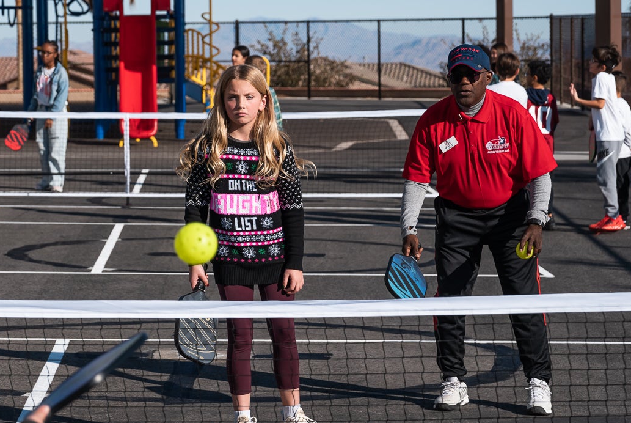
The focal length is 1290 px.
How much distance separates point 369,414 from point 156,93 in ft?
58.9

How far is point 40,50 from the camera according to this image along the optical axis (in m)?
18.2

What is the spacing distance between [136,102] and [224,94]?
1852 cm

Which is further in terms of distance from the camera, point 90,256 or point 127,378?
point 90,256

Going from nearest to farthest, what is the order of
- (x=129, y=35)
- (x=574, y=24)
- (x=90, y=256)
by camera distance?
(x=90, y=256)
(x=129, y=35)
(x=574, y=24)

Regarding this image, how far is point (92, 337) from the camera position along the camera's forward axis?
9.23 m

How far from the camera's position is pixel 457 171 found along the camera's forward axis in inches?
293

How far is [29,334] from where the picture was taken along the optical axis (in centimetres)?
931

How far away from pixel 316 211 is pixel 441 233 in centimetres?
864

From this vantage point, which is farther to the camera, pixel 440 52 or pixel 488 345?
pixel 440 52

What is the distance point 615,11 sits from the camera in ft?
57.0

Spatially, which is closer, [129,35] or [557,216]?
[557,216]

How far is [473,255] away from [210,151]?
1.85 metres

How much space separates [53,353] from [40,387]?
985 millimetres

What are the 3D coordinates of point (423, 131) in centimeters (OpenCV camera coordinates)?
(62, -46, 755)

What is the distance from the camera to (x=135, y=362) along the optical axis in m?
8.73

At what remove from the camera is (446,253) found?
756 centimetres

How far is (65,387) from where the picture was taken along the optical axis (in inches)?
103

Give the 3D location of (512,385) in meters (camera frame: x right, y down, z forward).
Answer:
(1.26, 1.12, 8.36)

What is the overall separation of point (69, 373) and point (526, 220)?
3042 mm

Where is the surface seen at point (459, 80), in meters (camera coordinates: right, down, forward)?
(0.80, -0.73, 7.30)

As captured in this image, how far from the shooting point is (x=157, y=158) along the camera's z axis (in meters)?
22.4

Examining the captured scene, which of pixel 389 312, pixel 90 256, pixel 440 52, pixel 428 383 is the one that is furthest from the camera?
pixel 440 52
